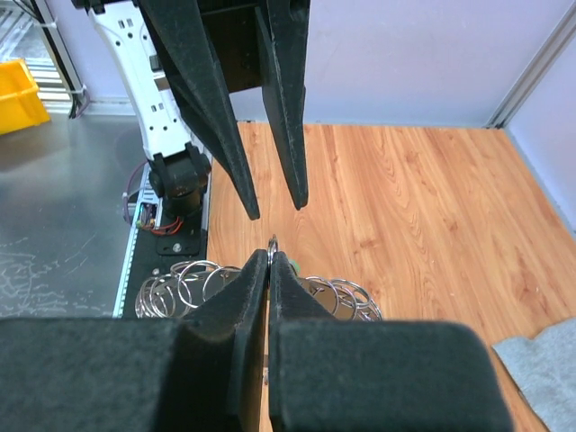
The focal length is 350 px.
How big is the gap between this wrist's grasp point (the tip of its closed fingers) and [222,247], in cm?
46.1

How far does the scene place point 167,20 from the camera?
0.417 ft

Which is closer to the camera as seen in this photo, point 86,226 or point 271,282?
point 271,282

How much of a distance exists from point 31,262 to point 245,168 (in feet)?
1.836

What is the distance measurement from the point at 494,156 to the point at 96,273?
2.801 ft

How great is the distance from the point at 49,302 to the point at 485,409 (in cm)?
61.5

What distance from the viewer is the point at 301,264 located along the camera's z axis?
0.593m

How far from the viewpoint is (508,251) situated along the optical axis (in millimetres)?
649

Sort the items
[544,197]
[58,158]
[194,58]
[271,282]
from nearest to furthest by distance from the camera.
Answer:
[271,282], [194,58], [58,158], [544,197]

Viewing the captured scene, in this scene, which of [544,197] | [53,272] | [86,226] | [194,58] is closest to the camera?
[194,58]

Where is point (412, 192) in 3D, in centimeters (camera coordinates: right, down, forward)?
(26.0, -4.4, 71.3)

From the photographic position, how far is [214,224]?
62.2 centimetres

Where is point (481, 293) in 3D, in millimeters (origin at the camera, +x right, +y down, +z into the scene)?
(335, 137, 591)

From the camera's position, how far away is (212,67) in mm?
137

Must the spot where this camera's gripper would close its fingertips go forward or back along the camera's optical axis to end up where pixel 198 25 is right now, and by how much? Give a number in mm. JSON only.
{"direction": "back", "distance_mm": 18}

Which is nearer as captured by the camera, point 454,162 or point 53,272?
point 53,272

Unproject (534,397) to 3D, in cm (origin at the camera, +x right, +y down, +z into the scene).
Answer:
(35.1, 25.9, 48.9)

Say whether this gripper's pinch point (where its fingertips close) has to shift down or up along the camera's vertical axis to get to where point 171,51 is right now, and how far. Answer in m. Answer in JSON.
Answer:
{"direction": "up", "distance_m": 0.081}

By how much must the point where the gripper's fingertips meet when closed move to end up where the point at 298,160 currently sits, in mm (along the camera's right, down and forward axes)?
(12, -43, 4)

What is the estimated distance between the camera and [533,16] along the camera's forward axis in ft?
2.307

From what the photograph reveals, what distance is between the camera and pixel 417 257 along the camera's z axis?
2.039 feet

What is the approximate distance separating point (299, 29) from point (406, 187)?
2.062 ft

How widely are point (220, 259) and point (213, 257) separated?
12 mm

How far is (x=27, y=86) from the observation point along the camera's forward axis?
0.701 m

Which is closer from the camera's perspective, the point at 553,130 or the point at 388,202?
the point at 388,202

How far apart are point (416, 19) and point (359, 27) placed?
0.113 metres

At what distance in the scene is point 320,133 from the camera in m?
0.792
